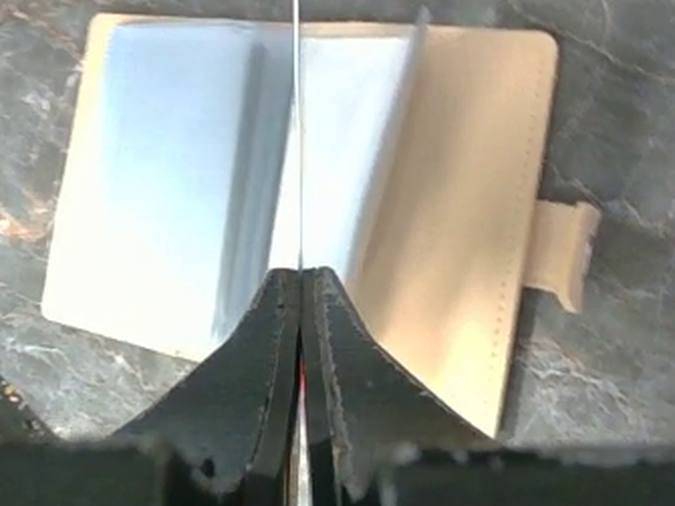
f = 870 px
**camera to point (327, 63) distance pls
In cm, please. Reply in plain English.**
Point (327, 63) is at a depth of 23.7 cm.

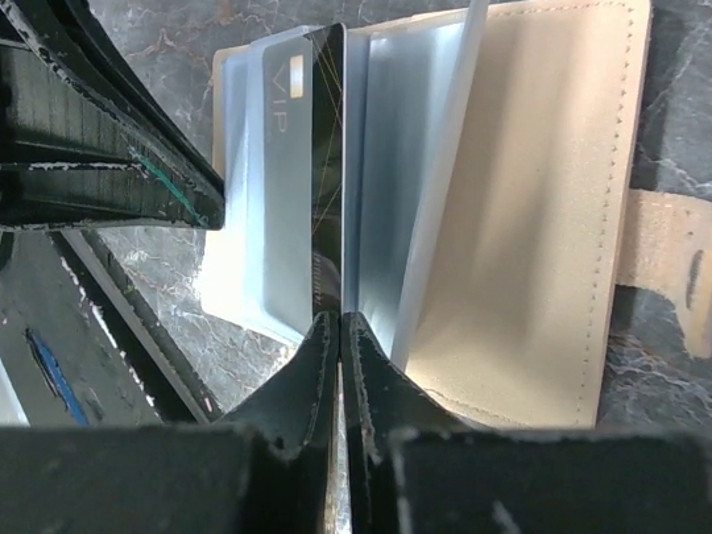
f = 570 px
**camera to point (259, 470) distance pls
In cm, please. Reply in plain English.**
Point (259, 470) is at a depth of 3.6 cm.

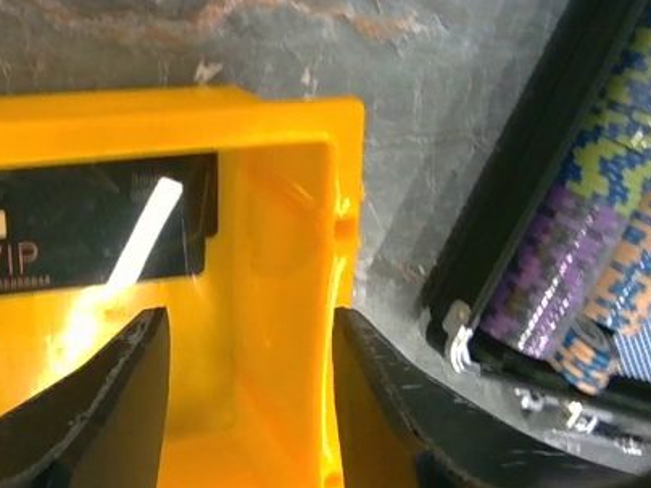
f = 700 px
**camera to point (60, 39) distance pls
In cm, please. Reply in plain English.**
Point (60, 39) is at a depth of 21.3 cm.

